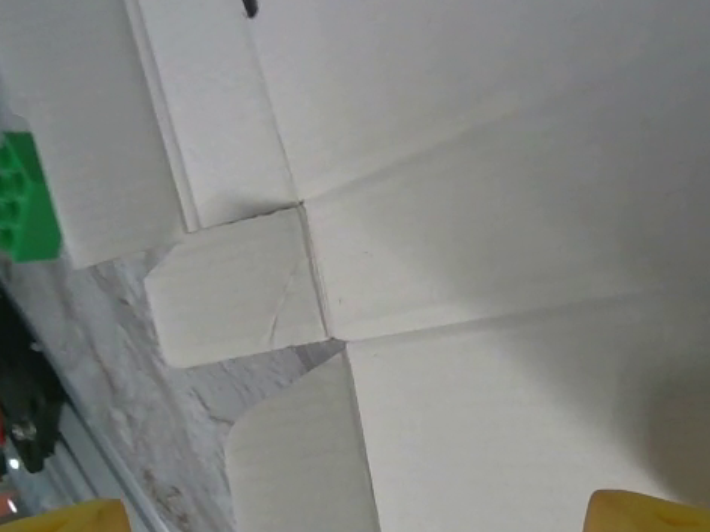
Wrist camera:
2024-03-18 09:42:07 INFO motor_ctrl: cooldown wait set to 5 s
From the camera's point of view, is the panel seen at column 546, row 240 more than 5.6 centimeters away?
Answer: Yes.
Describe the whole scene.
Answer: A large sheet of white cardboard with creases and flaps, like an unfolded box, lies on a grey marble-patterned surface. A green object with raised bumps is at the left edge, with dark and metallic hardware below it. Two yellow fingertips show at the bottom corners.
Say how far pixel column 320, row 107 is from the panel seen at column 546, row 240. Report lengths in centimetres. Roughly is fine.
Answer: The distance is about 7 centimeters.
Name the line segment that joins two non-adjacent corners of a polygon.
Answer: A diagonal
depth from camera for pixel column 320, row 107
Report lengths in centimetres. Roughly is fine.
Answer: Pixel column 320, row 107 sits about 15 centimeters away.
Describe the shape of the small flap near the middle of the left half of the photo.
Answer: It is roughly rectangular, with its outer corners cut off or rounded.
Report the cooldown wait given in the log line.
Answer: 5 s
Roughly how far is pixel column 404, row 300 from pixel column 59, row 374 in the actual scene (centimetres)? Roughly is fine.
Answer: 23 centimeters
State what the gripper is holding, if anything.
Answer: Nothing visible
